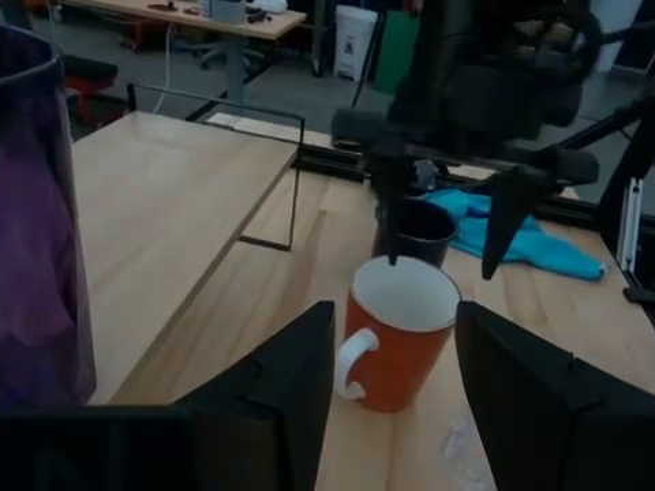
**Question:** open gripper how much for the white mug? (in inches) Tell me briefly.
**Answer:** 3.3 inches, roughly.

**Question:** Sanity check: how long is the white mug really? (in inches) Tell me briefly.
**Answer:** I'd put the white mug at 5.6 inches.

